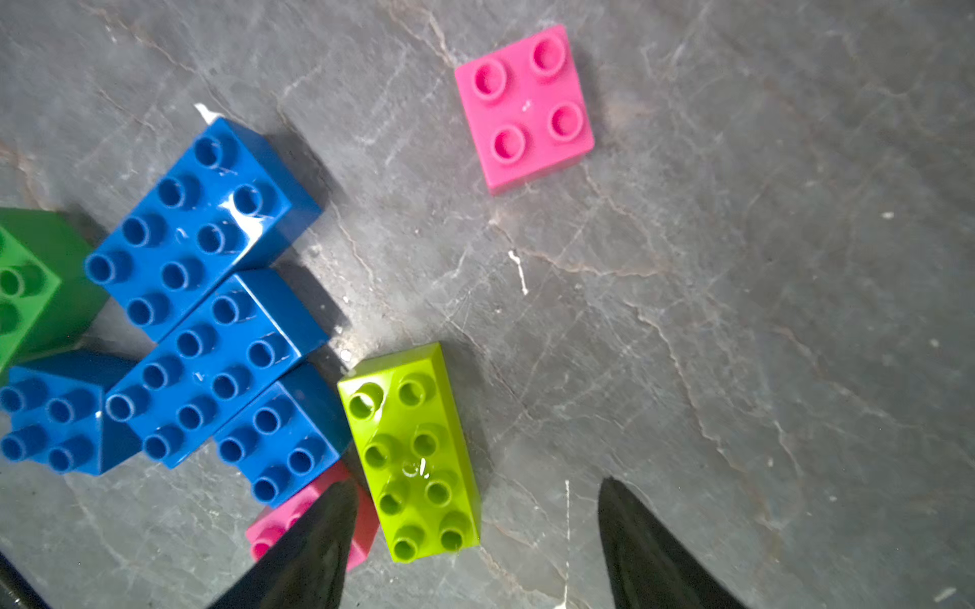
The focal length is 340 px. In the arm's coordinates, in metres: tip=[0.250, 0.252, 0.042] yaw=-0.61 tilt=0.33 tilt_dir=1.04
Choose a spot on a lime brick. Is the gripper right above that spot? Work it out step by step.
Lime brick: pixel (417, 453)
Going straight down, the gripper lands at: (483, 433)
Error right in the image ~ -0.021 m
Error up in the image ~ 0.005 m (measured in the arm's xy plane; from this camera angle, the point appears below the landing spot)
Image right, in the arm's axes = (cos(yaw), sin(yaw)) = (cos(-0.61), sin(-0.61)) = (0.820, -0.573)
Image up, in the arm's axes = (-sin(yaw), cos(yaw)) = (0.573, 0.820)
Move = error right * image right + error up * image up = -0.021 * (0.820, -0.573) + 0.005 * (0.573, 0.820) = (-0.014, 0.016) m
Target = tip + move = (0.250, 0.252) + (-0.014, 0.016) = (0.236, 0.268) m
Distance to move = sqrt((-0.014)**2 + 0.016**2) = 0.021 m
Lined up (within 0.02 m)? 0.021 >= 0.02, so no
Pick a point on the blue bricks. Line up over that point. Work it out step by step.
Blue bricks: pixel (212, 227)
Going straight down, the gripper lands at: (483, 433)
Error right in the image ~ -0.079 m
Error up in the image ~ 0.070 m
Image right, in the arm's axes = (cos(yaw), sin(yaw)) = (cos(-0.61), sin(-0.61)) = (0.820, -0.573)
Image up, in the arm's axes = (-sin(yaw), cos(yaw)) = (0.573, 0.820)
Move = error right * image right + error up * image up = -0.079 * (0.820, -0.573) + 0.070 * (0.573, 0.820) = (-0.025, 0.103) m
Target = tip + move = (0.250, 0.252) + (-0.025, 0.103) = (0.225, 0.355) m
Distance to move = sqrt((-0.025)**2 + 0.103**2) = 0.106 m
Already lined up (within 0.02 m)? 0.106 >= 0.02, so no
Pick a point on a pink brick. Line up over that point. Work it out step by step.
Pink brick: pixel (525, 106)
Going straight down, the gripper lands at: (483, 433)
Error right in the image ~ 0.011 m
Error up in the image ~ 0.101 m
Image right, in the arm's axes = (cos(yaw), sin(yaw)) = (cos(-0.61), sin(-0.61)) = (0.820, -0.573)
Image up, in the arm's axes = (-sin(yaw), cos(yaw)) = (0.573, 0.820)
Move = error right * image right + error up * image up = 0.011 * (0.820, -0.573) + 0.101 * (0.573, 0.820) = (0.067, 0.077) m
Target = tip + move = (0.250, 0.252) + (0.067, 0.077) = (0.317, 0.329) m
Distance to move = sqrt(0.067**2 + 0.077**2) = 0.102 m
Already lined up (within 0.02 m)? 0.102 >= 0.02, so no
